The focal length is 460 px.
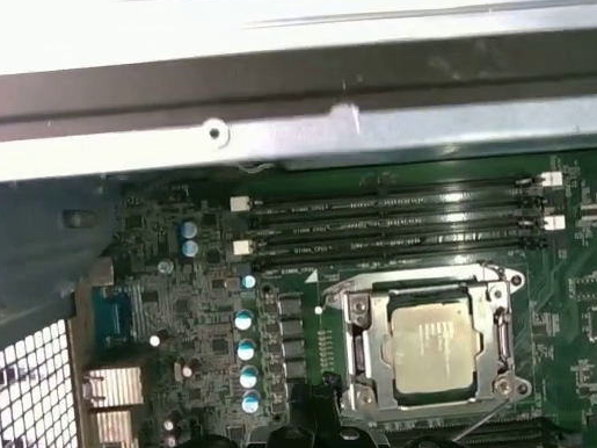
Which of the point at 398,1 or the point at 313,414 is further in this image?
the point at 398,1

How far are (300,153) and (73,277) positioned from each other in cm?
11.6

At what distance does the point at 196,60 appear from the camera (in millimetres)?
79

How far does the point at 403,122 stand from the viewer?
82 millimetres

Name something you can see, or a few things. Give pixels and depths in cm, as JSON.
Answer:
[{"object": "cpu", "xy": [434, 345], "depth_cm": 22.8}]

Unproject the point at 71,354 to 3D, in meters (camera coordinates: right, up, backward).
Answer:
(-0.097, -0.056, -0.193)

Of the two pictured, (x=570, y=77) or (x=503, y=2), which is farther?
(x=503, y=2)

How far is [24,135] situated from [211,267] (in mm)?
157

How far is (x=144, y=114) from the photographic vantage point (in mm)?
80

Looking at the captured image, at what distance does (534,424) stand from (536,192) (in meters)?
0.119

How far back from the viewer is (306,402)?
13.2 cm

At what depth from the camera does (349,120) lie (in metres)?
0.081

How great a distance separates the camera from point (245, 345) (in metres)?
0.225

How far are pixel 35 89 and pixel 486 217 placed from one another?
211 millimetres

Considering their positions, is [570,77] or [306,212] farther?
[306,212]

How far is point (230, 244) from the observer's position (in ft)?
0.758

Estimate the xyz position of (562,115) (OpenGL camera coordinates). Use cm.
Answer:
(4.7, 1.9, -8.2)

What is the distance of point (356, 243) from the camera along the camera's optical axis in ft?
0.762
